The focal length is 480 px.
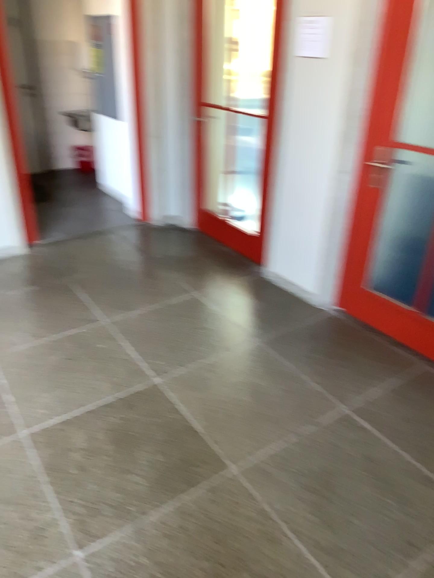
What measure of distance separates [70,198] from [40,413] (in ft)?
10.2

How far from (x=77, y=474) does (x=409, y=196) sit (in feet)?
7.16

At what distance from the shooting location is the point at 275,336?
2.88 metres

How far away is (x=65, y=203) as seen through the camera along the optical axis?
4812 mm

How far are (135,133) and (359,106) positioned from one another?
2.21 meters

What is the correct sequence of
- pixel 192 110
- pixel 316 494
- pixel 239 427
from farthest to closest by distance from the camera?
pixel 192 110
pixel 239 427
pixel 316 494

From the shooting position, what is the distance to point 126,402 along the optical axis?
92.4 inches

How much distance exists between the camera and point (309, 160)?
117 inches

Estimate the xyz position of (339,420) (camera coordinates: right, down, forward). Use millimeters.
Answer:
(579, 647, 2264)

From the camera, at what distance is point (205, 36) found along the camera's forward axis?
3797mm

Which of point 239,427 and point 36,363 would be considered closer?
point 239,427

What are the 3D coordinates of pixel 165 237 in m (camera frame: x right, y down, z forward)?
(-0.45, -0.41, 4.28)

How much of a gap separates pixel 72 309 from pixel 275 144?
172cm

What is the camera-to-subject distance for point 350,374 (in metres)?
2.57

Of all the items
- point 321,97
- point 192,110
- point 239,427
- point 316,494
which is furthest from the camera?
point 192,110

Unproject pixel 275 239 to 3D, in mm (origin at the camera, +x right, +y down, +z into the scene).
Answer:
(435, -316, 3500)

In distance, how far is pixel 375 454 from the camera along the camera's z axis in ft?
6.84

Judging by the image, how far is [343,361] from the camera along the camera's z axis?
8.77ft

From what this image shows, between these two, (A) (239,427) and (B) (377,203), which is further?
(B) (377,203)

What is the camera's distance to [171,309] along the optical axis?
3.15 metres

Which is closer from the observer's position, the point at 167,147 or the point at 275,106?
the point at 275,106

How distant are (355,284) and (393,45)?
1333mm

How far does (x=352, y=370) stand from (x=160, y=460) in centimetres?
117
